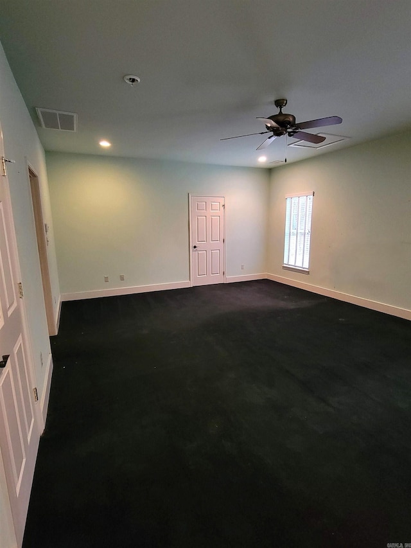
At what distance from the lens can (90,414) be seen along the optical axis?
86.5 inches

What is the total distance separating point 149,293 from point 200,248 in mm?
1563

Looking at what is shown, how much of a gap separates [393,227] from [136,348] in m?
4.29

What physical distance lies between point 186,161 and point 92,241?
2.59 meters

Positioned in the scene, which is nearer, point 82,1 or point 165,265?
point 82,1

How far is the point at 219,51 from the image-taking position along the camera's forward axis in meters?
2.05

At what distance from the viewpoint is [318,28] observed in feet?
6.00

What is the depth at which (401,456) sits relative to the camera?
1785 mm

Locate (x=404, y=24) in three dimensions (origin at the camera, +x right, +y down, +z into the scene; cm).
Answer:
(132, -166, 180)

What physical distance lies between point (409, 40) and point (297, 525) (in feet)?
10.5

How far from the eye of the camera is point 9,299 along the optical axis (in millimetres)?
1525

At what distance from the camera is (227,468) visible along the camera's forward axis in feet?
5.58

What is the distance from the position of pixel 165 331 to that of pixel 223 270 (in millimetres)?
3137

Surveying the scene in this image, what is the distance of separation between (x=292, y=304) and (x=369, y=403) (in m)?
2.79

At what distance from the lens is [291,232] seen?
6355 mm

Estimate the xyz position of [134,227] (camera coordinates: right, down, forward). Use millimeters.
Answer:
(-1475, -961, 5633)

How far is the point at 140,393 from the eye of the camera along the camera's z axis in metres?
2.46

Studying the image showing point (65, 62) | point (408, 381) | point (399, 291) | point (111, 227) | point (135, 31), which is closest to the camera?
point (135, 31)

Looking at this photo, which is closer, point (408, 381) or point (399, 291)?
point (408, 381)

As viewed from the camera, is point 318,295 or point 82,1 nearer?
point 82,1

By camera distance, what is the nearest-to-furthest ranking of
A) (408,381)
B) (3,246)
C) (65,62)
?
(3,246)
(65,62)
(408,381)

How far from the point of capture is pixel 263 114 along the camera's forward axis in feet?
10.7

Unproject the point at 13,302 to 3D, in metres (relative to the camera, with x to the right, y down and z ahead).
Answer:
(-1.12, 0.17, 1.58)
